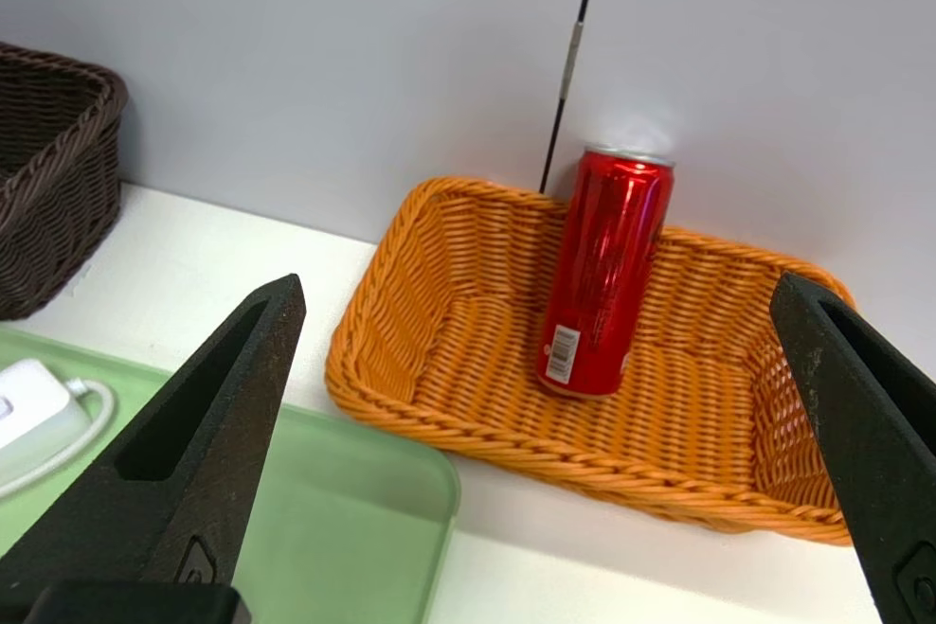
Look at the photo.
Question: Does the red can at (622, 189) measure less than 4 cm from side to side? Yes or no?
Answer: no

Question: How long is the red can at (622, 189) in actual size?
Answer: I'd say 14.7 cm.

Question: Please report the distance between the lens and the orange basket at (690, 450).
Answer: The depth is 39.5 cm.

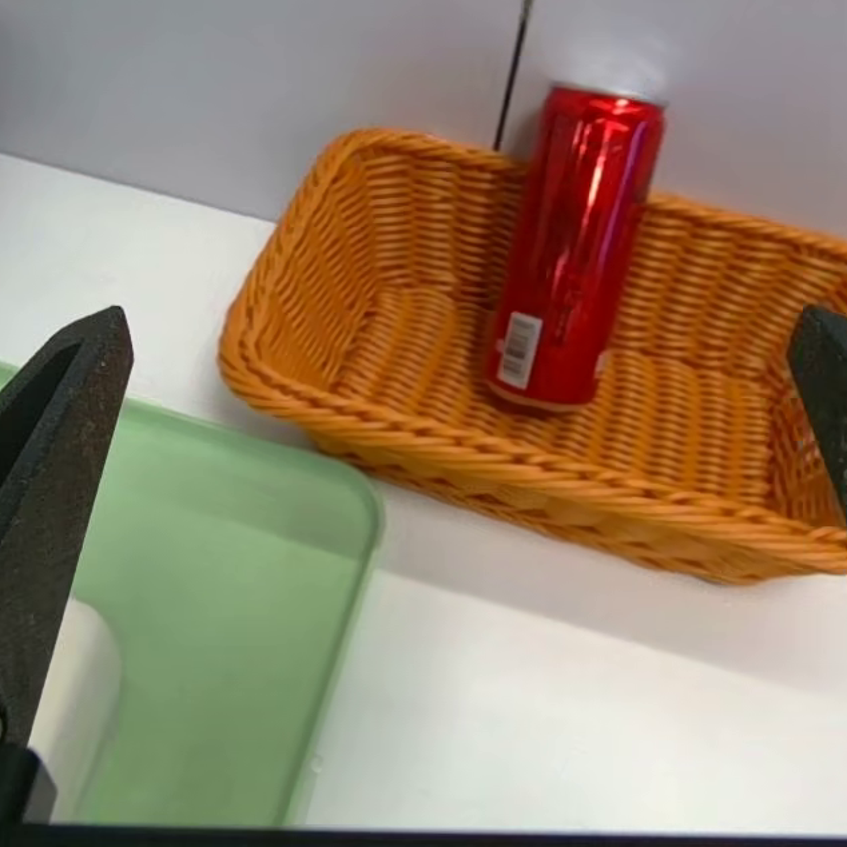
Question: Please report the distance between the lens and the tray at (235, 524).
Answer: The depth is 39.9 cm.

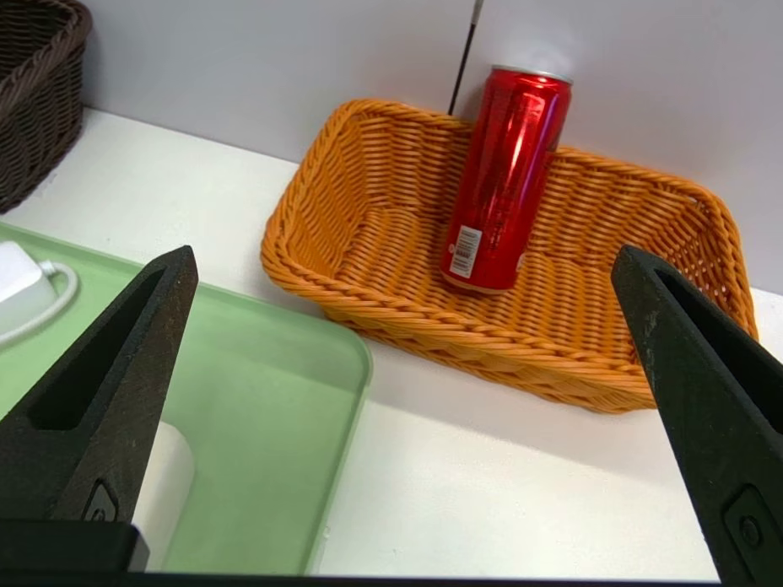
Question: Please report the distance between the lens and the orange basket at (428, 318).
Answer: The depth is 30.5 cm.

